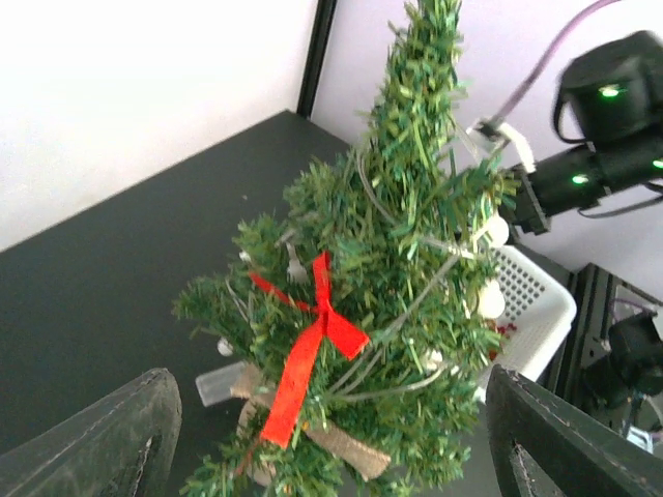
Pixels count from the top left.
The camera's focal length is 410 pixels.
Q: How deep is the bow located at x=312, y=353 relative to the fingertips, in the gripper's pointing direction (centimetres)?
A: 7.5 cm
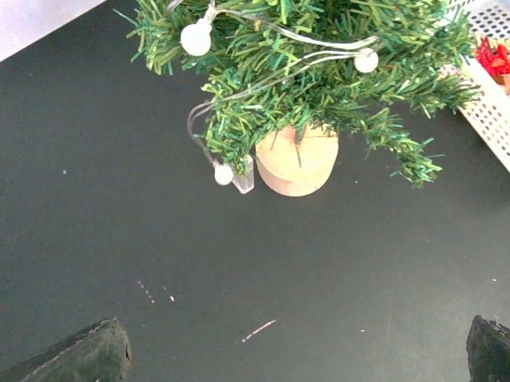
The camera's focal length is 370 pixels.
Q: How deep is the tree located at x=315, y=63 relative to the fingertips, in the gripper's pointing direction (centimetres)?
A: 16.1 cm
